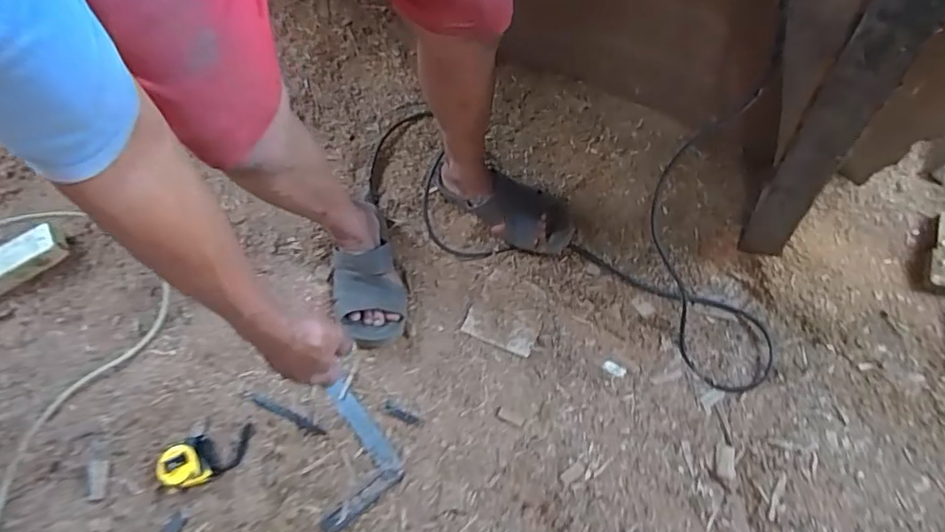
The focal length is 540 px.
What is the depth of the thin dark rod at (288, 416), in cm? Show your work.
Opposite edges: (251, 395), (324, 435)
Physical size ~ 12.7 cm
Size in the image = sqrt((324 - 251)**2 + (435 - 395)**2) = 83 px
Depth = focal length * physical size / size in the image = 540 * 12.7 / 83 = 82.6 cm
